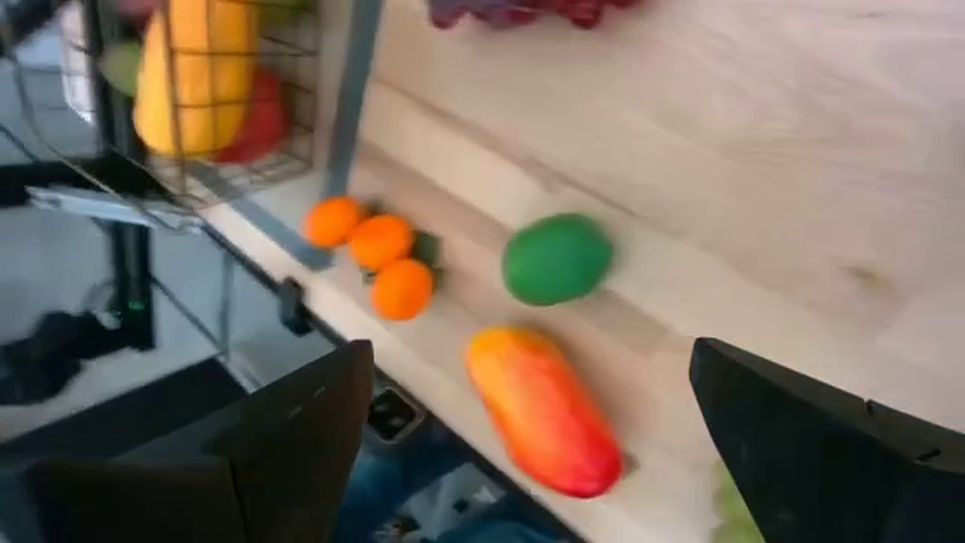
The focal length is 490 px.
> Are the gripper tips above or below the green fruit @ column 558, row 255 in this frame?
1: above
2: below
2
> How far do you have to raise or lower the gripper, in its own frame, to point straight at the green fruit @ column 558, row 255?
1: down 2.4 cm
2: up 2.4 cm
1
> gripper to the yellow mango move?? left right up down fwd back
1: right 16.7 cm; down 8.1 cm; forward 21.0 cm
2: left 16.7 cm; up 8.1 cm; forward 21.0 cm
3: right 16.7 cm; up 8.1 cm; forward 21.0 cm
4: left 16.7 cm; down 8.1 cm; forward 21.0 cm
2
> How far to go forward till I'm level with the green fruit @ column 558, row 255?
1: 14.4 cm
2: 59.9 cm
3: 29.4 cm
1
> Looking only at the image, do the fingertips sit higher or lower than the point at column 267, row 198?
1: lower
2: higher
1
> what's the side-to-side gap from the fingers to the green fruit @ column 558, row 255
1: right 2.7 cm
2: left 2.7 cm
1
